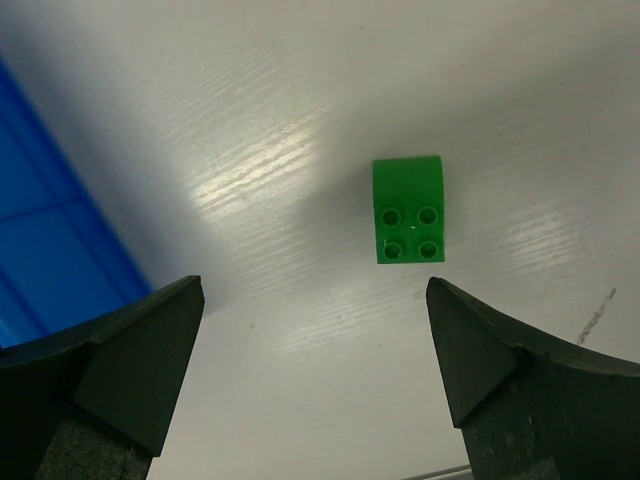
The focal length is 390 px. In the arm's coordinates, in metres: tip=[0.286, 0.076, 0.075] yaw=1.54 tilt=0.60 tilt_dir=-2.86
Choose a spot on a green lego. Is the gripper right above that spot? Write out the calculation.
Green lego: pixel (407, 184)
Going straight down, the gripper lands at: (343, 238)
Gap right in the image ≈ 0.032 m
Gap up in the image ≈ 0.033 m
Image right, in the arm's axes = (cos(yaw), sin(yaw)) = (cos(1.54), sin(1.54)) = (0.031, 1.000)
Image up, in the arm's axes = (-sin(yaw), cos(yaw)) = (-1.000, 0.031)
Move = gap right × image right + gap up × image up = 0.032 × (0.031, 1.000) + 0.033 × (-1.000, 0.031) = (-0.032, 0.033) m
New position = tip + move = (0.286, 0.076) + (-0.032, 0.033) = (0.254, 0.109) m
Distance to move = √((-0.032)² + 0.033²) = 0.046 m
Lined up (within 0.02 m)? 0.046 ≥ 0.02, so no
